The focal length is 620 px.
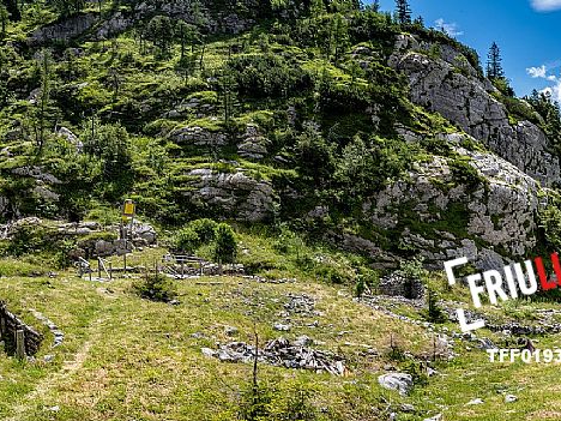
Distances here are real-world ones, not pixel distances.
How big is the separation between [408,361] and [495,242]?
50.2 metres

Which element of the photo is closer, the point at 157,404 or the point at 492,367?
the point at 157,404

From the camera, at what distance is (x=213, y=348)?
29.0 metres

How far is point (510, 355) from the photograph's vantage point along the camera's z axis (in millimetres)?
33592

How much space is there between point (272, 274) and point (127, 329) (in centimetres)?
2416

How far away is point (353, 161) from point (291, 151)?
7984 millimetres

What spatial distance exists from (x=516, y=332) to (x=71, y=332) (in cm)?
3017

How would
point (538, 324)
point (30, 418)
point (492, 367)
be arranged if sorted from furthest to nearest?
point (538, 324) → point (492, 367) → point (30, 418)

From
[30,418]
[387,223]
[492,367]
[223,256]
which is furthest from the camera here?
[387,223]

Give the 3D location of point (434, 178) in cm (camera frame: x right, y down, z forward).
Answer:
(1872, -397, 7730)

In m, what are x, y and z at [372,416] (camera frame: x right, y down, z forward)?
(3.32, 7.57, 22.97)

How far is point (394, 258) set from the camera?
67.8 metres

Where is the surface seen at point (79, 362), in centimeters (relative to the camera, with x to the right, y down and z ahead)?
(-838, 634, 2512)

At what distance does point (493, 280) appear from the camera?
7110cm

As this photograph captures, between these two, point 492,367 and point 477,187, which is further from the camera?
point 477,187

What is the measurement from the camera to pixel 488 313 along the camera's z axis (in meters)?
48.7

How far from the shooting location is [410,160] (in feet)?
260

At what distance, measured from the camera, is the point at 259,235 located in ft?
212

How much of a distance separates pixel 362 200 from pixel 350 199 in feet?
4.86

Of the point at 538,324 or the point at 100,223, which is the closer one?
the point at 538,324

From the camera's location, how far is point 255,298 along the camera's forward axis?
40179mm

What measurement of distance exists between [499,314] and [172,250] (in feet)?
93.0

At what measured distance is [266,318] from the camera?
1425 inches
